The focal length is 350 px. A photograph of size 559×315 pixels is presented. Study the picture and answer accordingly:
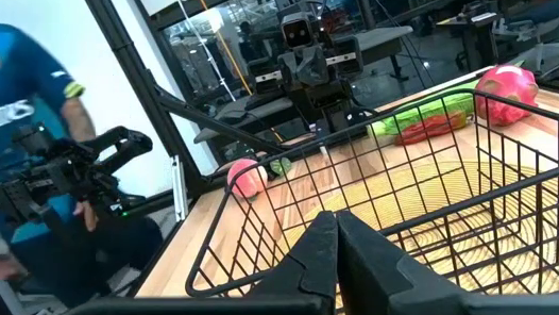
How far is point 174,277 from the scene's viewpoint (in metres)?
0.511

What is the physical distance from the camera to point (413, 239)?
36.3 centimetres

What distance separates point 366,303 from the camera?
0.070 metres

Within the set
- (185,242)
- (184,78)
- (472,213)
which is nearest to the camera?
(472,213)

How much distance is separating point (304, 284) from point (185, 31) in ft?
13.333

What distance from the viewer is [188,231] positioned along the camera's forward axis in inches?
25.64

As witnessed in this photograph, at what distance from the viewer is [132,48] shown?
73.6 centimetres

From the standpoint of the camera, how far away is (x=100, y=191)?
87.2cm

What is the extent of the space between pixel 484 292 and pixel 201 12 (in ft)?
12.755

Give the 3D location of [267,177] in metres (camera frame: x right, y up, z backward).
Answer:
(-0.023, -0.040, -0.707)

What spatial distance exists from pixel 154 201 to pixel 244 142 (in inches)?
11.06

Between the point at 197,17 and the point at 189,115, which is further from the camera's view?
the point at 197,17

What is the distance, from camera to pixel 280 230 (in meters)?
0.514

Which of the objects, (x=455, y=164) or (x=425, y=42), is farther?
(x=425, y=42)

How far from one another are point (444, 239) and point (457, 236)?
1.6 cm

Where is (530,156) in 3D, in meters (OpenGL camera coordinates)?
(0.320, 0.001, -0.410)

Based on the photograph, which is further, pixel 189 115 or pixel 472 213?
pixel 189 115

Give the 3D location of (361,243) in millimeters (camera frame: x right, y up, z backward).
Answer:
(19, -20, -79)

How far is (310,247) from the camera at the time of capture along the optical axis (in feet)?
0.251

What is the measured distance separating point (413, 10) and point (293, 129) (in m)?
2.791

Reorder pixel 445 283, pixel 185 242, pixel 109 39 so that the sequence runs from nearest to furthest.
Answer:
pixel 445 283 → pixel 185 242 → pixel 109 39

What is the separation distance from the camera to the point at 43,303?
1589 millimetres

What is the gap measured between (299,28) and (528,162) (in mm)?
393
